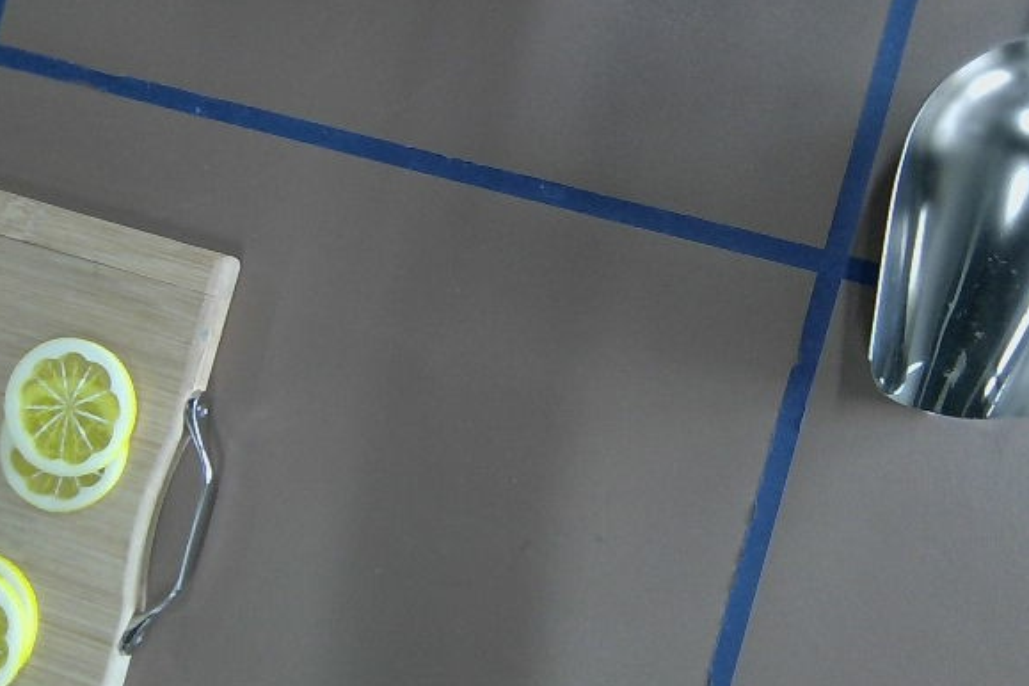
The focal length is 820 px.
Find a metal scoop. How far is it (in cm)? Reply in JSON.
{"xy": [971, 336], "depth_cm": 32.1}
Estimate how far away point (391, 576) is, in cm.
36.1
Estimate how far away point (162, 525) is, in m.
0.369
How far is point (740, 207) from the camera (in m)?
0.349
